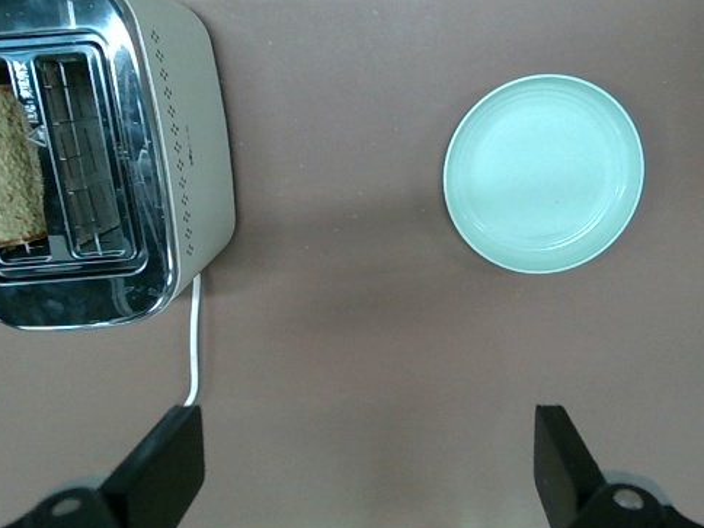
1. Based on the image, should the gripper go right or left to steer clear of the blue plate located at (544, 154)?
Left
2. Hey, if someone wanted to slide the toaster so it lines up with the gripper, would they push it right or left in the photo?
Right
3. Would going 10cm forward leave the gripper's fingertips short of the toaster? (yes/no)
Yes
4. The blue plate located at (544, 154) won't move. To reach it, does the toaster go up or down in the image?
Down
5. Is the blue plate located at (544, 154) a place that the toaster reaches by moving closer to the camera or farther from the camera?
Farther
